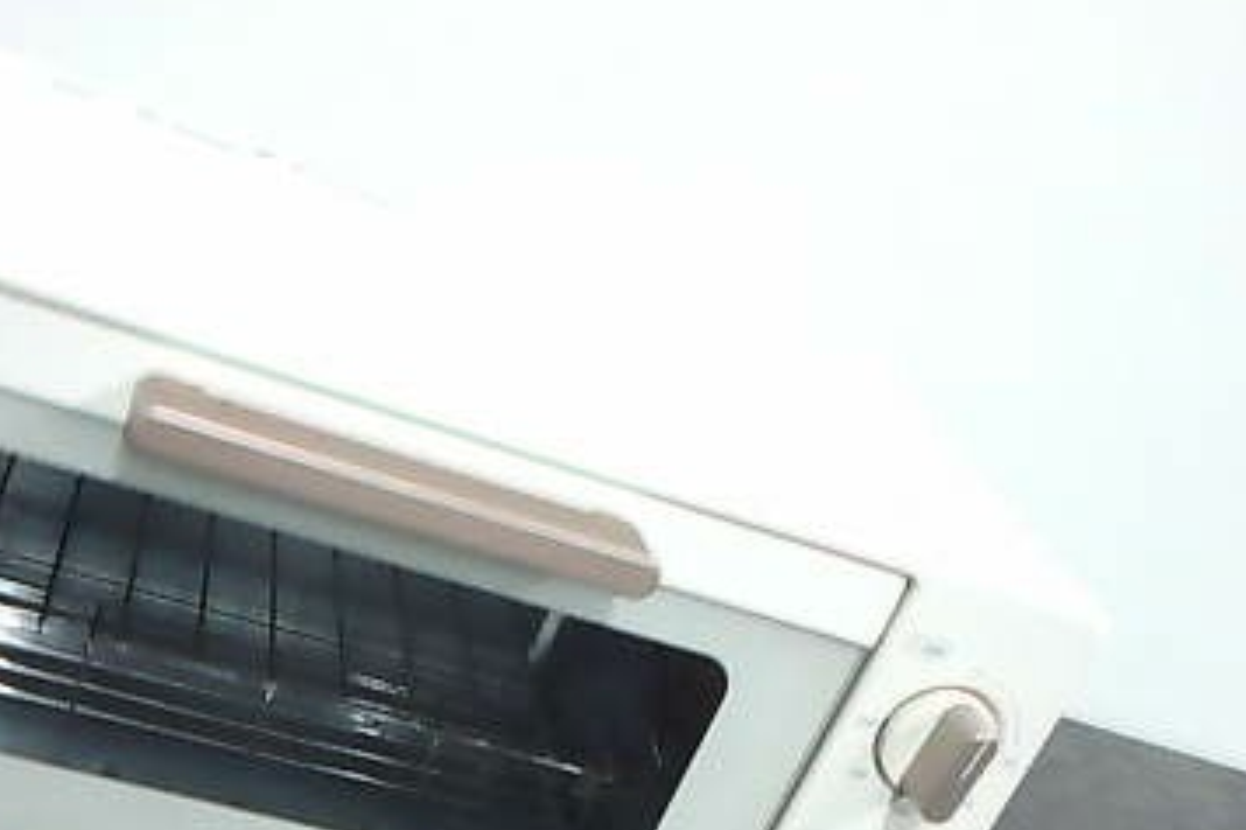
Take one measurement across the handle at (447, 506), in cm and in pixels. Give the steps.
Actual size ~ 13.4 cm
Edges: (130, 407), (654, 571)
Size in the image = sqrt((654 - 130)**2 + (571 - 407)**2) = 549 px
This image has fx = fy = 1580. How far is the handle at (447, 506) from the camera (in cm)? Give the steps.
Distance = focal length * actual size / size in the image = 1580 * 13.4 / 549 = 38.6 cm
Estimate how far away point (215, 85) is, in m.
0.750
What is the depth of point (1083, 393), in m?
0.875
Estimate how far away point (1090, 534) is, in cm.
91.8
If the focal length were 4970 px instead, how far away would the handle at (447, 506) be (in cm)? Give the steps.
Distance = focal length * actual size / size in the image = 4970 * 13.4 / 549 = 121.3 cm
